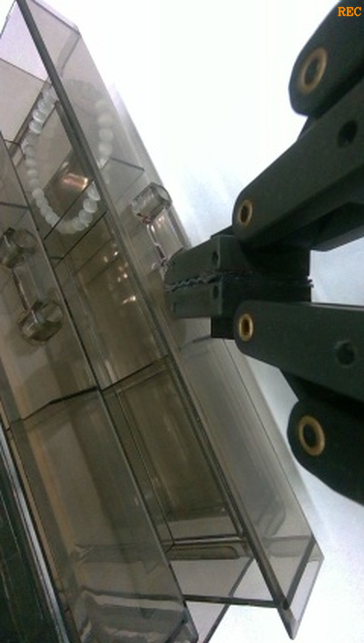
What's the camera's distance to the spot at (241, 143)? 14.6 cm
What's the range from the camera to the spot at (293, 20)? 12.9 cm
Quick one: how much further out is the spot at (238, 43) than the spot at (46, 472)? 5.5 cm
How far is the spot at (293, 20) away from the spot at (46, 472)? 18.2 cm
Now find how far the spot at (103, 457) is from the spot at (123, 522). 1.9 cm
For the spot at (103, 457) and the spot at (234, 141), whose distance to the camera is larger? the spot at (234, 141)
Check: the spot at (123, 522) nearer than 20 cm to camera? yes
